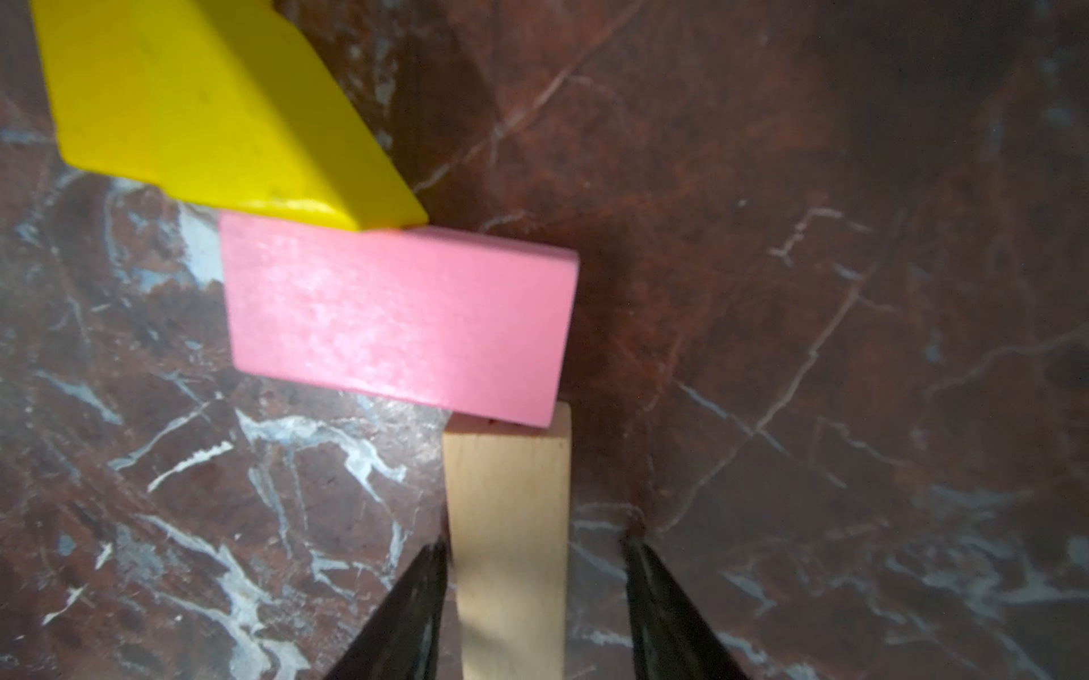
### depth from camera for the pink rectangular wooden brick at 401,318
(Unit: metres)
0.066m

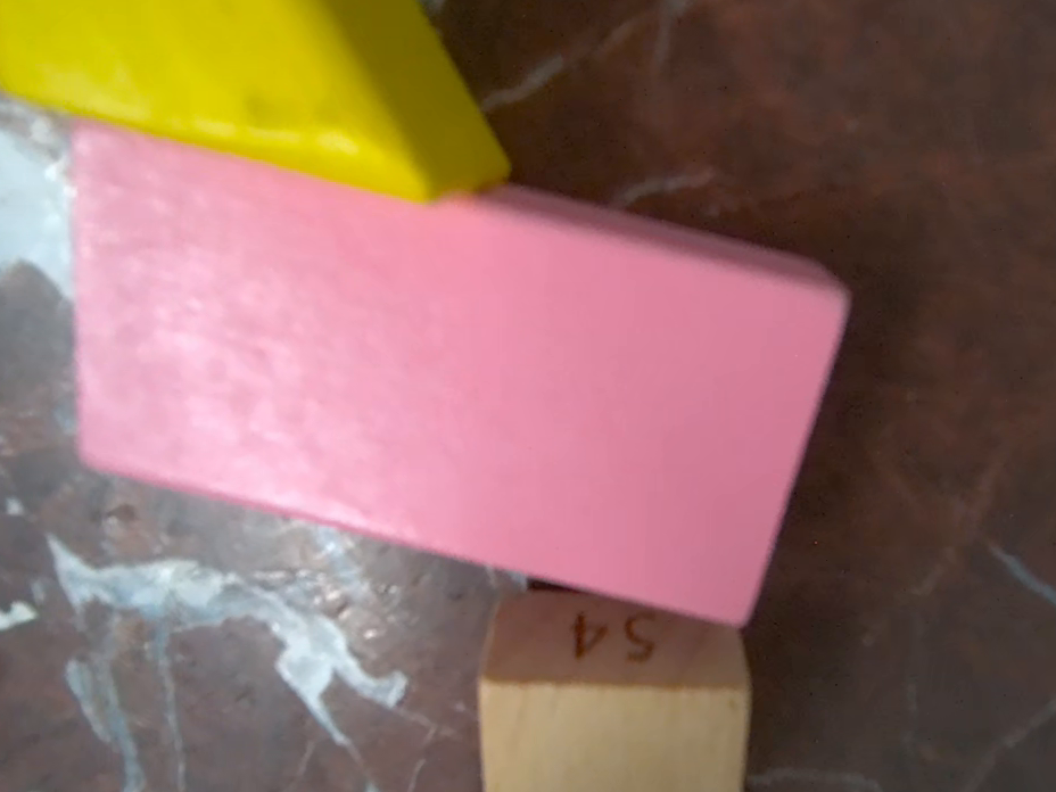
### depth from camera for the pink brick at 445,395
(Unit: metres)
0.064m

